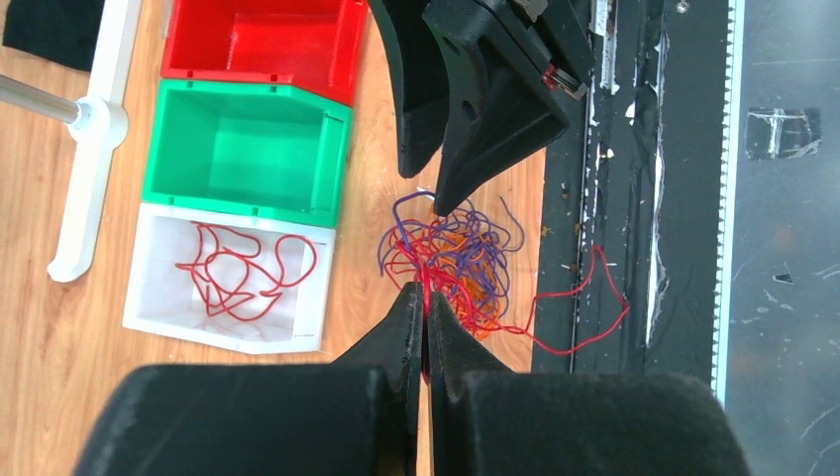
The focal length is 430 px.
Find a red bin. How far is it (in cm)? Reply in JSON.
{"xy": [284, 42], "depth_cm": 47.0}
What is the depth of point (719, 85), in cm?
38.5
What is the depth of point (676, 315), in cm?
38.2
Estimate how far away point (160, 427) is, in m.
0.031
